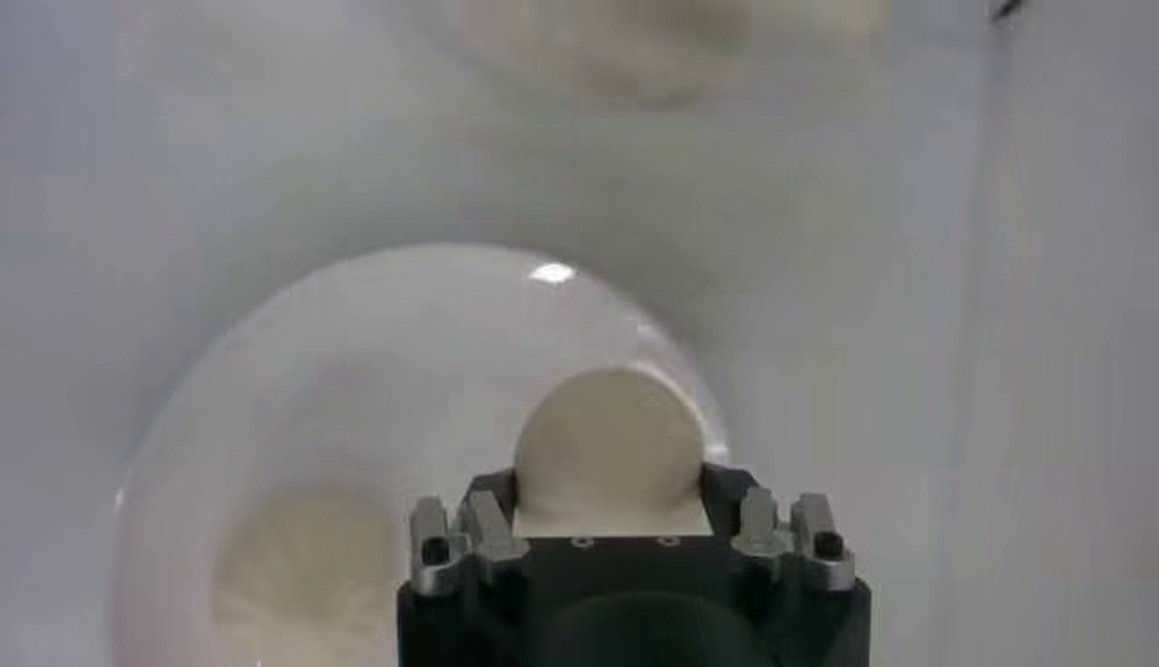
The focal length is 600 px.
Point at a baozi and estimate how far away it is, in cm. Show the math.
Location: (607, 446)
Opposite edges: (516, 453), (703, 450)
Size in pixels = √((703 - 516)² + (453 - 450)²) = 187 px
Actual size ≈ 7.0 cm
Depth = focal length · actual size / size in pixels = 600 · 7.0 / 187 = 22.5 cm
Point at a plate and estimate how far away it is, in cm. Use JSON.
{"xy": [328, 401], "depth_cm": 29.5}
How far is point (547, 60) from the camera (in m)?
0.329
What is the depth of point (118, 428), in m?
0.274
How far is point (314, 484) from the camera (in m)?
0.295
